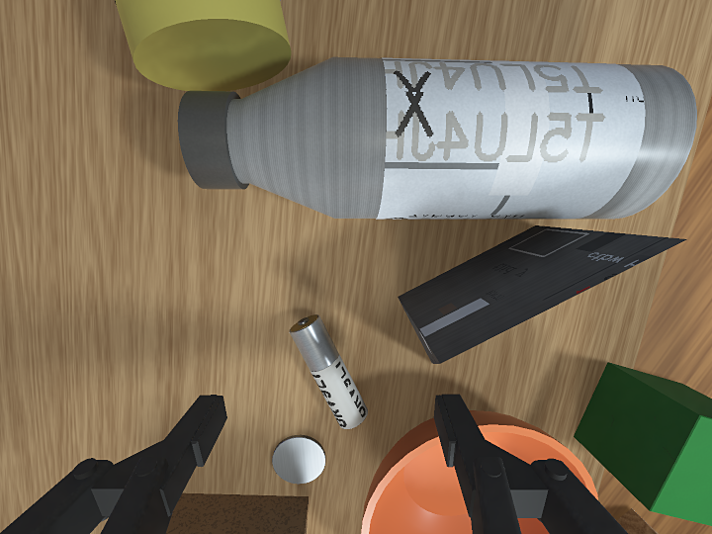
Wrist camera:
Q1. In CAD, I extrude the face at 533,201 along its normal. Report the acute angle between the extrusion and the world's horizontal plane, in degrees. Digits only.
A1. 40

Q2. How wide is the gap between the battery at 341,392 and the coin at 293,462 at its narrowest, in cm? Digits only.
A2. 1.8

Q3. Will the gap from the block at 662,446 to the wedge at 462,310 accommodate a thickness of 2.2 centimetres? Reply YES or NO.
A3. YES

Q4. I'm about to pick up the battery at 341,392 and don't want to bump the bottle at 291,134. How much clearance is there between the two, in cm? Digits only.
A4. 4.4

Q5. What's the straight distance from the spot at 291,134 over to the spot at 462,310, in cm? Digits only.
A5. 7.3

